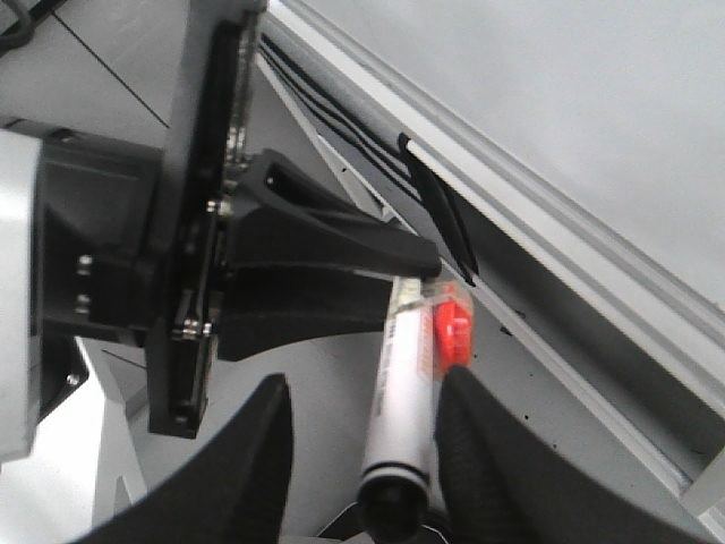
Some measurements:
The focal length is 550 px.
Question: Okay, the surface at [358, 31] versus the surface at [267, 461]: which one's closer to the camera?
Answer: the surface at [267, 461]

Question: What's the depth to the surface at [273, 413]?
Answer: 3.7 inches

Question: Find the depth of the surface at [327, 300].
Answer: 7.7 inches

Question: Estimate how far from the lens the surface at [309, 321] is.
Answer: 7.7 inches

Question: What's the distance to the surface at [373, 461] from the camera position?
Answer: 4.3 inches

